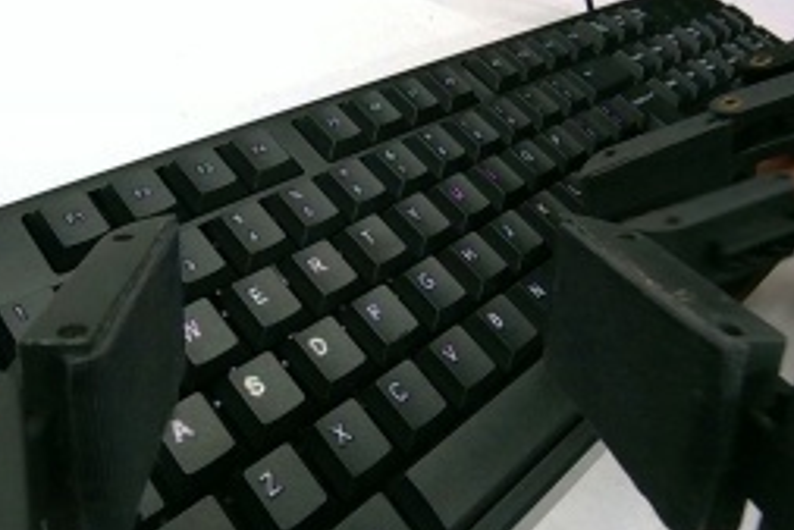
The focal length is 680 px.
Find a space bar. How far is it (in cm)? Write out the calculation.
Pixel: (459, 478)
Opposite edges: (459, 427), (512, 481)
Size in the image = sqrt((512 - 459)^2 + (481 - 427)^2) = 76 px
Physical size: about 1.6 cm
Depth = focal length * physical size / size in the image = 680 * 1.6 / 76 = 14.3 cm
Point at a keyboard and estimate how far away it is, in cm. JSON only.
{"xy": [375, 431], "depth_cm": 15.0}
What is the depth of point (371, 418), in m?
0.156
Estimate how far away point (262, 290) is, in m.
0.165
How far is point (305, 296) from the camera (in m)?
0.171
